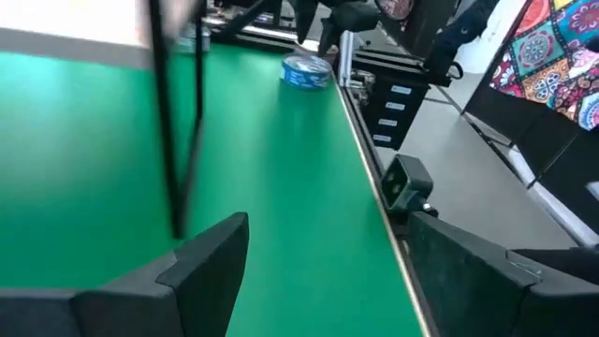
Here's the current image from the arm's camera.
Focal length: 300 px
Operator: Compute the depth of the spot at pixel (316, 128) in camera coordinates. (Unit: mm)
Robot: Approx. 419 millimetres.
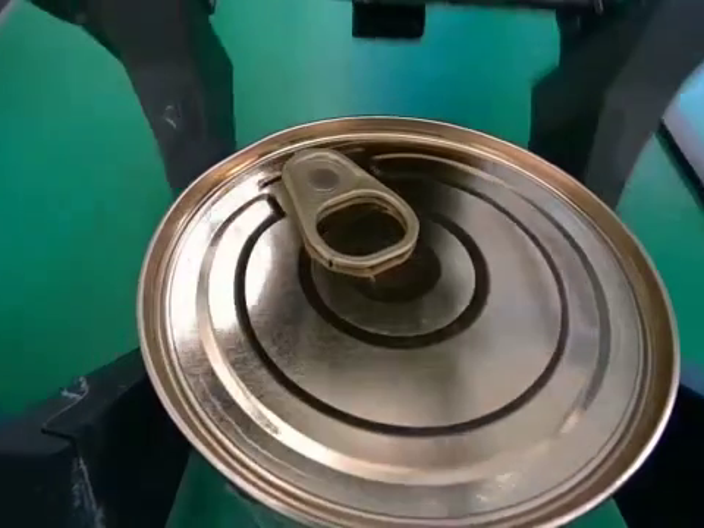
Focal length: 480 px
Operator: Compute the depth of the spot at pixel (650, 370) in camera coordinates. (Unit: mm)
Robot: Approx. 75 millimetres.
